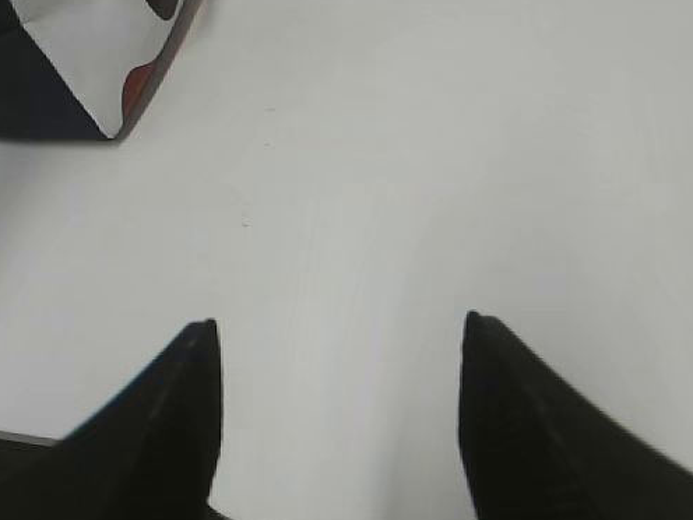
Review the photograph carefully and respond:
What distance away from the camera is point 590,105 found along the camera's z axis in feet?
1.475

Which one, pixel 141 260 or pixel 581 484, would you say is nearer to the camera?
pixel 581 484

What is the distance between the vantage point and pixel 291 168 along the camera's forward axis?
442 mm

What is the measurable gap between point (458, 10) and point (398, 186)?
0.175 m

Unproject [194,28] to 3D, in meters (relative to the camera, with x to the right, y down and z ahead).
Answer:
(-0.118, -0.180, 0.526)

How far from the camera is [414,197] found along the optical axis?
42.1cm

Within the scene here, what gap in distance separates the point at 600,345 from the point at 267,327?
0.177 metres

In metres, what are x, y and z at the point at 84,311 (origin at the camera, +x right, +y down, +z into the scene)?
(-0.150, 0.029, 0.397)

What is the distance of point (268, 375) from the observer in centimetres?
36.6

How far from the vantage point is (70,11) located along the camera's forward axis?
1.359ft

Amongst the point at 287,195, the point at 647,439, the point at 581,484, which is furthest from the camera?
the point at 287,195

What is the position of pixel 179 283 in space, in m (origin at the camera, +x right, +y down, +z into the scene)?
(-0.097, 0.013, 0.401)

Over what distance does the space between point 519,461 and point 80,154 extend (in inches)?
17.11

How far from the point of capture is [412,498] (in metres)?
0.329

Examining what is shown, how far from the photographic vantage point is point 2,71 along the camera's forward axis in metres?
0.408

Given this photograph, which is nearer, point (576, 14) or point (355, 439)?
point (355, 439)

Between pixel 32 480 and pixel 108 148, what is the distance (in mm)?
421

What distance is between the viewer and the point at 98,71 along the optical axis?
1.424 feet

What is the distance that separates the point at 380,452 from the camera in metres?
0.341

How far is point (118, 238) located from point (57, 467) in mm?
363

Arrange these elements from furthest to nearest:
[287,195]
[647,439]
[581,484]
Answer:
[287,195], [647,439], [581,484]

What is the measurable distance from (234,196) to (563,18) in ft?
0.905

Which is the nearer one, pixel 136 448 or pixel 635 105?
pixel 136 448
